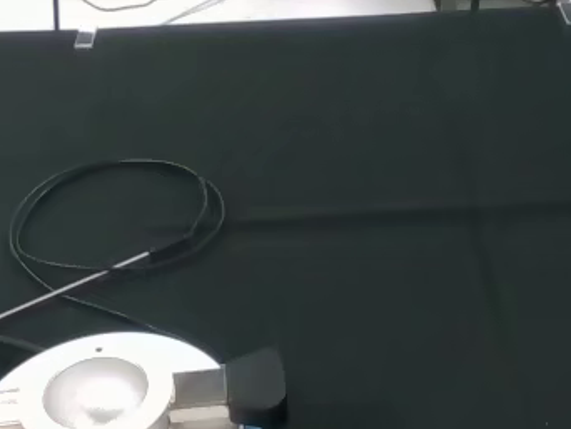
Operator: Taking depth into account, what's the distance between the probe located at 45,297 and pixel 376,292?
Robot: They're about 238 mm apart.
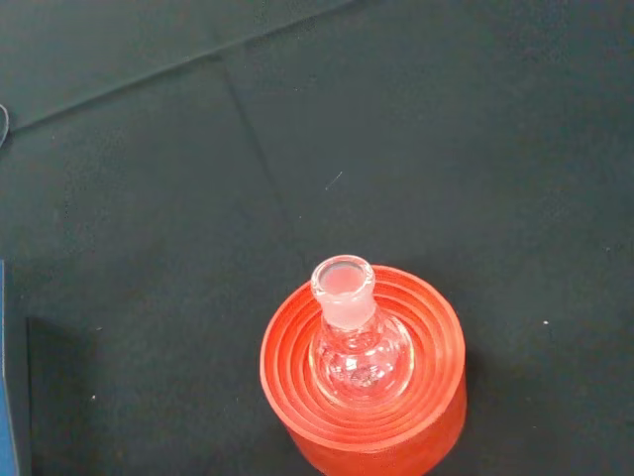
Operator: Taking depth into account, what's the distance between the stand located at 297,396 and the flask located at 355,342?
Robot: They're about 41 mm apart.
